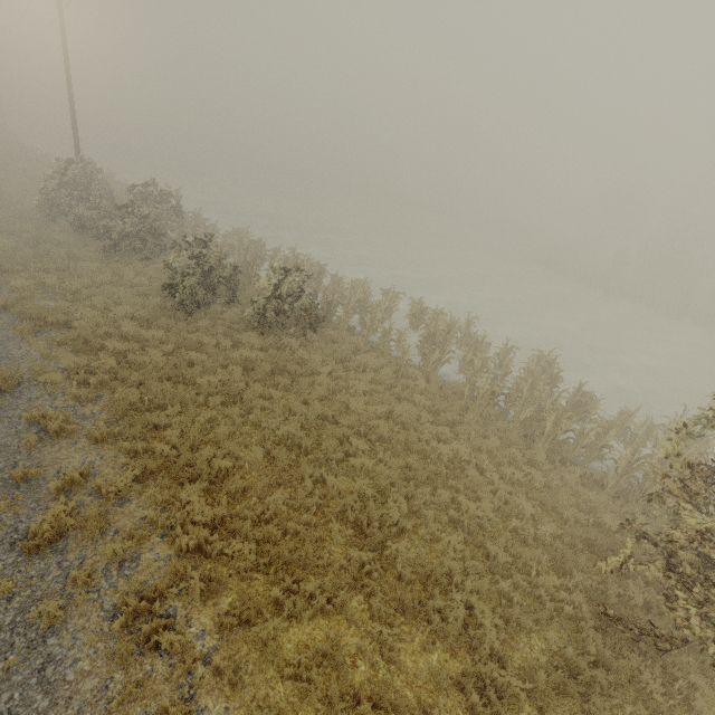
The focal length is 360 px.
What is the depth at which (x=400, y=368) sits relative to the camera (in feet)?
44.4

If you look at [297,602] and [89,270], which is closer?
[297,602]

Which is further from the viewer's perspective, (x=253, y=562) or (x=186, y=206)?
(x=186, y=206)

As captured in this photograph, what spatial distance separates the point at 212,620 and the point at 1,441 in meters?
6.12

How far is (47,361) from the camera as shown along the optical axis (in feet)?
33.3

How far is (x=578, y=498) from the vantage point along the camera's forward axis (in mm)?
9656

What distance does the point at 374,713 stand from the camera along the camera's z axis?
5.14m

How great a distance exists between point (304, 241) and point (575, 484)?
2648 cm

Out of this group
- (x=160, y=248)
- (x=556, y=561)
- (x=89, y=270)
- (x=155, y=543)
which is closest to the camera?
(x=155, y=543)

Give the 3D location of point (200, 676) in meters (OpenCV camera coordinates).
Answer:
(-2.19, 4.45, 4.99)

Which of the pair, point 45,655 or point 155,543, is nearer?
point 45,655

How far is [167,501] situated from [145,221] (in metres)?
15.6

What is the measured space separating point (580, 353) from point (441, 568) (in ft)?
57.3

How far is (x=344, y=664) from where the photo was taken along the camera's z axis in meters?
5.34

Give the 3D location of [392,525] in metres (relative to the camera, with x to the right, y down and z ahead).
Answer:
(0.77, 3.66, 7.77)

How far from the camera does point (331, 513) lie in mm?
7660

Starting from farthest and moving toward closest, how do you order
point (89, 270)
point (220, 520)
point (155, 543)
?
1. point (89, 270)
2. point (220, 520)
3. point (155, 543)

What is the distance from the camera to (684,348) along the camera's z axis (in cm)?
2533

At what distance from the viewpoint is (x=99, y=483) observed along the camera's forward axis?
6977mm

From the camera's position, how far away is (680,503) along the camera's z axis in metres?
5.59

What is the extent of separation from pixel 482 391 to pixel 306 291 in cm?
742

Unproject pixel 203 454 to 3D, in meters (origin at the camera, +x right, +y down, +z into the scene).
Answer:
(-3.29, 2.07, 7.67)
